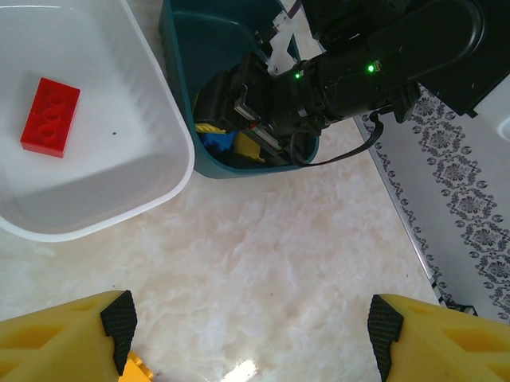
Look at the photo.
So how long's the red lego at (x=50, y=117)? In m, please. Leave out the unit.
0.066
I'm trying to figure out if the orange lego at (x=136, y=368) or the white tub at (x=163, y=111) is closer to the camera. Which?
orange lego
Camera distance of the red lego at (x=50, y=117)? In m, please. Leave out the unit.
0.272
